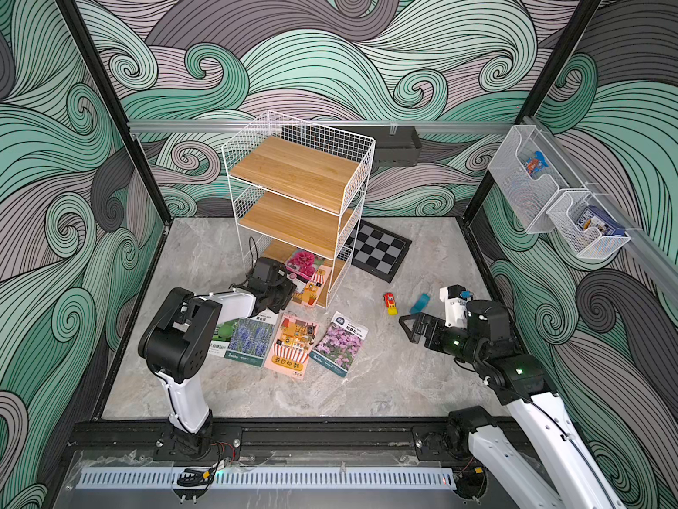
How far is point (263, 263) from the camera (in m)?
0.784
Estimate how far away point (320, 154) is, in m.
0.822
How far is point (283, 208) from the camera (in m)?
0.916
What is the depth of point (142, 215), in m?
1.111
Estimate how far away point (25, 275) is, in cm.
64.0
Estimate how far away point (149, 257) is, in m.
1.162
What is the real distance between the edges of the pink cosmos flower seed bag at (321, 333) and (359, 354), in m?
0.118
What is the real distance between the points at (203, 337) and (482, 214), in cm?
110.6
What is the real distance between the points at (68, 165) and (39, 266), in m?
0.251
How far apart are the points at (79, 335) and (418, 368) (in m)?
0.889
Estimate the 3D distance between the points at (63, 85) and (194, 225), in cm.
57.9
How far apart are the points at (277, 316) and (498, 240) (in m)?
0.801
